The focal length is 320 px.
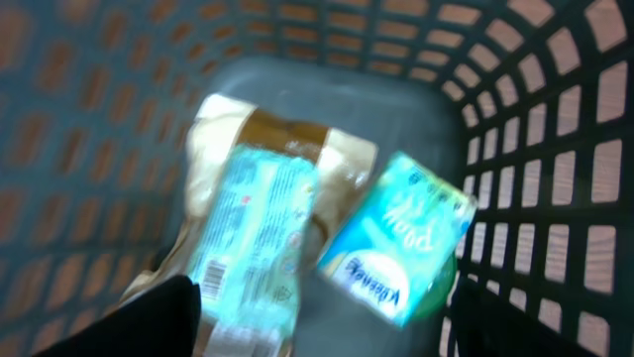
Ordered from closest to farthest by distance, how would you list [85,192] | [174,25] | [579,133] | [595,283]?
[595,283] < [579,133] < [85,192] < [174,25]

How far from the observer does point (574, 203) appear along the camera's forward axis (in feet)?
0.472

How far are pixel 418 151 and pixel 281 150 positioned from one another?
0.115 m

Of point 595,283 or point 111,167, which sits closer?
point 595,283

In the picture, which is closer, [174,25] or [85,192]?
[85,192]

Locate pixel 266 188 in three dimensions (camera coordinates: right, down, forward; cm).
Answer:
(-3.7, 0.7, 23.3)

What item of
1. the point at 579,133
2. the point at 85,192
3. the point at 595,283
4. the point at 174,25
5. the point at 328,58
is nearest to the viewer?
the point at 595,283

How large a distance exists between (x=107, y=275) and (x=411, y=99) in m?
0.267

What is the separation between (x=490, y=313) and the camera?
71 mm

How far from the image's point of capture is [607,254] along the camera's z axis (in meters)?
0.124

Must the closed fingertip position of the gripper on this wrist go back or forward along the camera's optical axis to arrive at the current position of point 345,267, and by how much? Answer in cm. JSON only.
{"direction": "forward", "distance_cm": 5.9}

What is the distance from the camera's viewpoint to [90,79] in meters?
0.176

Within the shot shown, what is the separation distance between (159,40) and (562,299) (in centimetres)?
27.1

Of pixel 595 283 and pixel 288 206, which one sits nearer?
pixel 595 283

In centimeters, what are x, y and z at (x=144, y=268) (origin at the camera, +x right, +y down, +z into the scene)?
(-13.4, 6.9, 24.6)

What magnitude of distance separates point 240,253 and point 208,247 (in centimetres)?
2.1

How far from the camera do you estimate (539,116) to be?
6.99 inches

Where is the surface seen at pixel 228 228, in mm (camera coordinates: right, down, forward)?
(-61, 33, 218)

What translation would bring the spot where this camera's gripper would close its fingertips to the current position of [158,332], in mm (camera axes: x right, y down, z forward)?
(-39, 5, -15)

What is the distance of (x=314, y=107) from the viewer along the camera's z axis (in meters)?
0.285

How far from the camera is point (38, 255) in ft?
0.544

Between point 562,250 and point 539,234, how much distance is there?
0.016 metres

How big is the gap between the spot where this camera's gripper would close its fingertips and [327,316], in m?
0.180

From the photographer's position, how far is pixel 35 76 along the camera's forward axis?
14.8 cm

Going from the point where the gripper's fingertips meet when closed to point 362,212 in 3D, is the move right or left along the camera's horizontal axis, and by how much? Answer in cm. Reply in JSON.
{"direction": "right", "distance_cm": 2.3}

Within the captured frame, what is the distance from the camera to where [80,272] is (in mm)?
193
